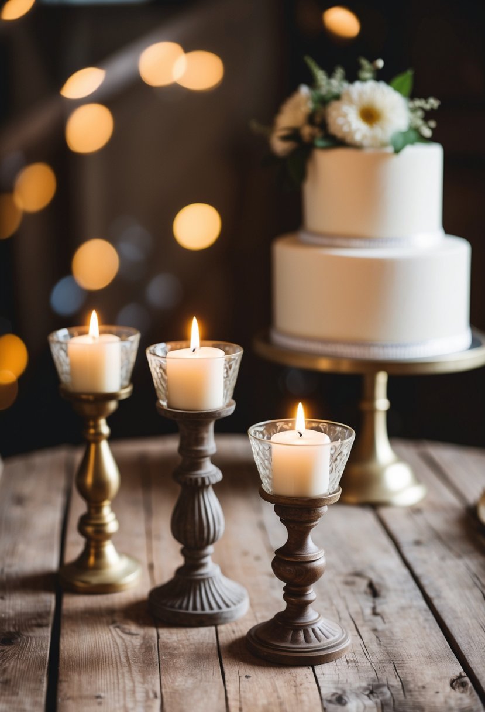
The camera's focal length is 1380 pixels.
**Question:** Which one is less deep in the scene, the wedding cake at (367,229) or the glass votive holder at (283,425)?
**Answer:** the glass votive holder

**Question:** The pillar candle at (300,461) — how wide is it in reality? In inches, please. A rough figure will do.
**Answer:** 2 in

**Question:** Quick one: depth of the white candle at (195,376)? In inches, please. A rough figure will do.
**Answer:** 45 in

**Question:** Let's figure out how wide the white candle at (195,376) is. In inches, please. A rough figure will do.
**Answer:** 2 in

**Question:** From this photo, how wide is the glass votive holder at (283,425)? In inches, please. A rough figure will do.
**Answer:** 3 in

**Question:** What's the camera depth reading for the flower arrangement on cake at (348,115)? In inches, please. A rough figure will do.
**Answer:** 59 in

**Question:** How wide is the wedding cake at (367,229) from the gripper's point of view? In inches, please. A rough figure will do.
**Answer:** 8 in

